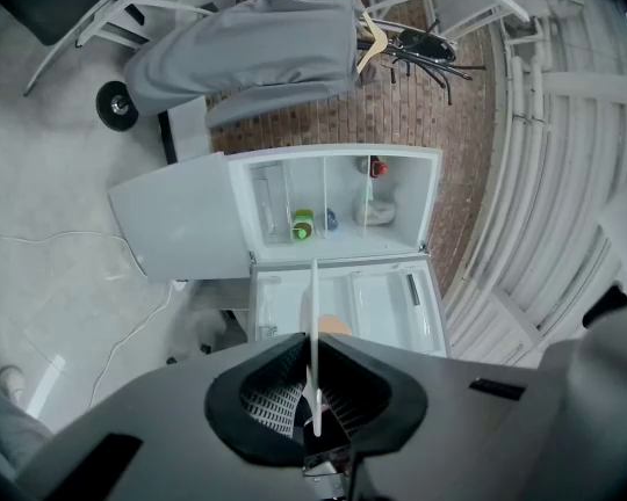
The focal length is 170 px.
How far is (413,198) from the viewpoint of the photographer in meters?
0.728

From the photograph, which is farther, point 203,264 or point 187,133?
point 187,133

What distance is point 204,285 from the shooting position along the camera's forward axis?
1.179 meters

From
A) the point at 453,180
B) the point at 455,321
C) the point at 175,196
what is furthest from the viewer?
the point at 455,321

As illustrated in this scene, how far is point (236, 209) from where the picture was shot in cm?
60.8

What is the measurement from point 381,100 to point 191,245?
4.339 feet

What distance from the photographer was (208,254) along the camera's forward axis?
660 mm

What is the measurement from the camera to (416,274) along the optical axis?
66.5 centimetres

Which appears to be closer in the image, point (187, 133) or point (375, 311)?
point (375, 311)

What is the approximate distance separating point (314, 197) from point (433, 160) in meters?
0.676

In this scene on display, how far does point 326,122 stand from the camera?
0.923 meters

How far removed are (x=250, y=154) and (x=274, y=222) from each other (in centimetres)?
32.4

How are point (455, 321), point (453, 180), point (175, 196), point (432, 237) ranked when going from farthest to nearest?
point (455, 321) → point (432, 237) → point (453, 180) → point (175, 196)

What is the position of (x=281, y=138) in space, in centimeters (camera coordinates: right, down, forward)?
(-19.4, -68.5, 95.3)

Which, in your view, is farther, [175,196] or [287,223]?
[287,223]

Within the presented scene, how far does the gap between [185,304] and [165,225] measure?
0.702 metres

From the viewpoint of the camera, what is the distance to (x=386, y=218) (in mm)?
920

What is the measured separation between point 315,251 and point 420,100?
1217 millimetres

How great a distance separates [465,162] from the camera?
1.034m

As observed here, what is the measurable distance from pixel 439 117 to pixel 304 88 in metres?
1.036

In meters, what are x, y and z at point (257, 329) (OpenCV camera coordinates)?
(-0.188, 0.268, 0.545)

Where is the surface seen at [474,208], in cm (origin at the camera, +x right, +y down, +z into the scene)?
(143.5, -37.4, 122.3)

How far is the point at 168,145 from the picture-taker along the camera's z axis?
0.844 meters
